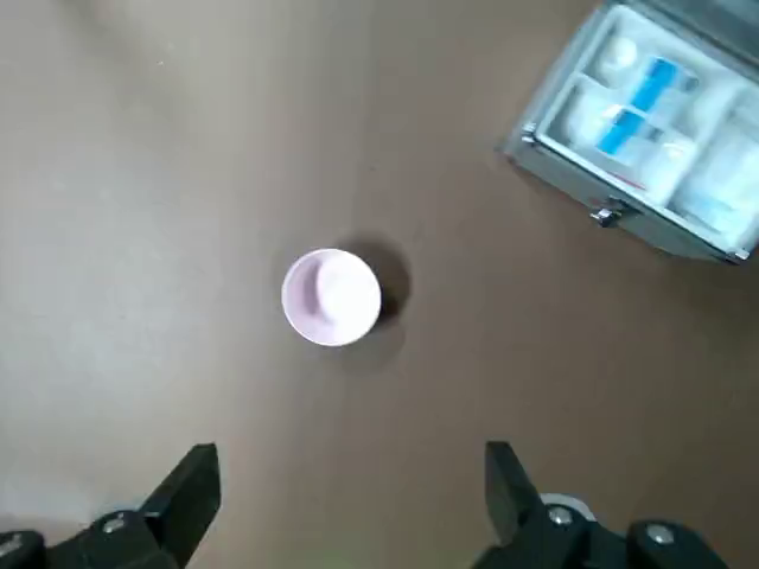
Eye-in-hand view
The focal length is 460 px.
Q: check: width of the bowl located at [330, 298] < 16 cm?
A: Yep
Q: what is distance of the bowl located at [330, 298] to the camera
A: ~60.4 cm
